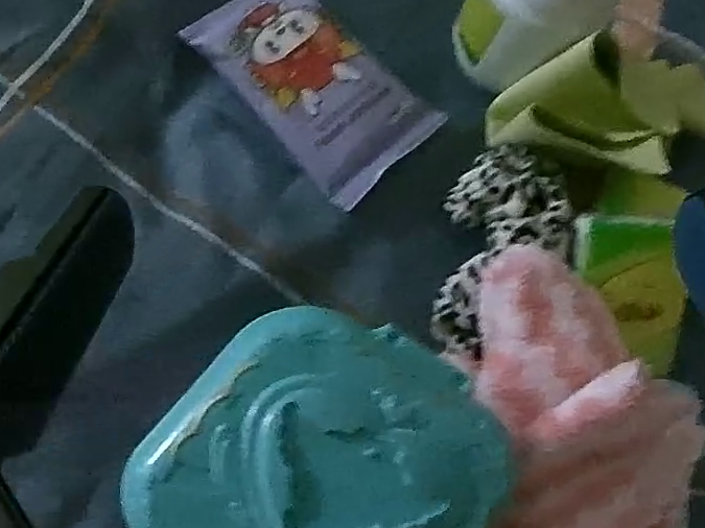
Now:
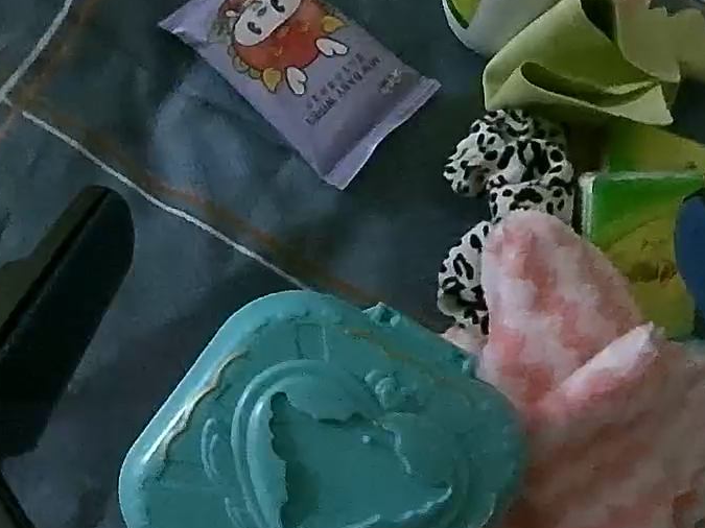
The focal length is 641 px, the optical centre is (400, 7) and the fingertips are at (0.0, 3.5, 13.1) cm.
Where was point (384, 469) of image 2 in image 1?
[385, 480]
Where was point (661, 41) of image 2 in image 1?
[662, 93]
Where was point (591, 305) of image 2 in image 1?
[583, 338]
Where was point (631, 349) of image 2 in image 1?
[619, 380]
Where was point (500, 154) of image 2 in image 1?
[503, 190]
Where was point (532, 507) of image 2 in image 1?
[516, 526]
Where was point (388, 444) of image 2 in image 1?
[390, 457]
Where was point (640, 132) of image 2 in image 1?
[636, 178]
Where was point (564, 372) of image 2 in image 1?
[555, 398]
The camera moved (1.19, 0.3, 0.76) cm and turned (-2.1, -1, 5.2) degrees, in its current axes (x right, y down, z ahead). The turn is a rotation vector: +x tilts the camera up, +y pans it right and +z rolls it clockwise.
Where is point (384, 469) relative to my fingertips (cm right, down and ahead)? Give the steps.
Same point in image 1: (385, 480)
Lens distortion: too large to triangulate
Estimated depth ≈ 11.1 cm
Right of the camera ≈ -0.3 cm
Down from the camera ≈ 9.9 cm
From the fingertips = (right, down, depth) - fingertips = (-0.3, 9.9, 11.1) - (0.0, 3.5, 13.1) = (-0.3, 6.4, -2.0) cm
Between the fingers? no
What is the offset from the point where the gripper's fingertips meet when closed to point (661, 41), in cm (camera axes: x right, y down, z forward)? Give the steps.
Same point in image 1: (662, 93)
Lens distortion: too large to triangulate
Estimated depth ≈ 26.2 cm
Right of the camera ≈ 11.4 cm
Down from the camera ≈ 1.5 cm
From the fingertips = (right, down, depth) - fingertips = (11.4, 1.5, 26.2) - (0.0, 3.5, 13.1) = (11.4, -2.0, 13.1) cm
Between the fingers? no
